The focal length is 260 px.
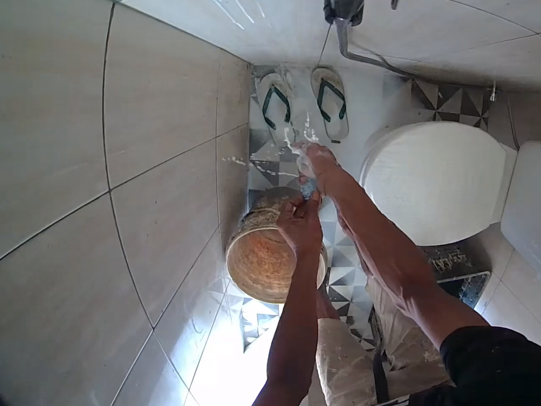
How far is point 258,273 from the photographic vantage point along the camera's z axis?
93.2cm

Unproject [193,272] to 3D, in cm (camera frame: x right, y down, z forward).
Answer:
(-17.8, 16.4, 56.6)

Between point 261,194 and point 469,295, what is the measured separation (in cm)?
107.0

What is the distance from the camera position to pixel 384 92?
850 millimetres

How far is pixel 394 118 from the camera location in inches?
35.08

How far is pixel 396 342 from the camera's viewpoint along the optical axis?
0.49m

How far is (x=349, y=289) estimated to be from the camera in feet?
4.05

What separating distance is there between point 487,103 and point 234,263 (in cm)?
122.0

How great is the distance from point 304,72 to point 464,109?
0.68m

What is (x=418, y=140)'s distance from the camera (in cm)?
52.6

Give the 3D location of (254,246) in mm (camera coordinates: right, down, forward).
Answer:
(-68, 176, 1048)

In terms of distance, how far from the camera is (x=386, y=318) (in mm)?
561

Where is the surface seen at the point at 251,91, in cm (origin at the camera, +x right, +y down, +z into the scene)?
(-8.0, -41.0, 91.4)

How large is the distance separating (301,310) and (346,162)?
28.55 inches

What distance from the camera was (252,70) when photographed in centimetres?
89.2

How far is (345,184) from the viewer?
1.433ft

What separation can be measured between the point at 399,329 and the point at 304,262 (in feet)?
1.01

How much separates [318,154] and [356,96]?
56.1cm
